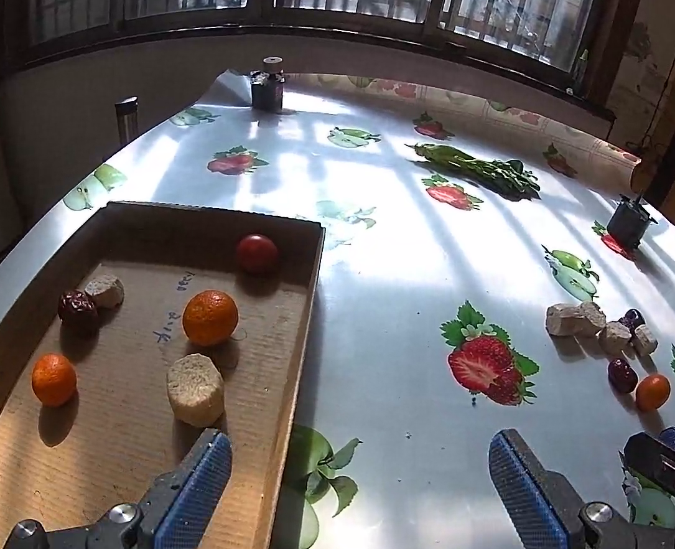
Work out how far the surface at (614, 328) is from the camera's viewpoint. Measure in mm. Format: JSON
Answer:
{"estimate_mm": 273}
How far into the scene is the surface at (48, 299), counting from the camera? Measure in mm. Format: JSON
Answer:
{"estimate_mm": 229}
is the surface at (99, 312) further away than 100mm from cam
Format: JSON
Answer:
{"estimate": true}
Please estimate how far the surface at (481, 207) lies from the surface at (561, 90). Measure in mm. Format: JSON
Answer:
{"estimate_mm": 1119}
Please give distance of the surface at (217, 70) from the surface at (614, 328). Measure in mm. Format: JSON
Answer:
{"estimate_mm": 1390}
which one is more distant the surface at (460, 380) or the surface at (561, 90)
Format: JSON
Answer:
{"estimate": "surface at (561, 90)"}
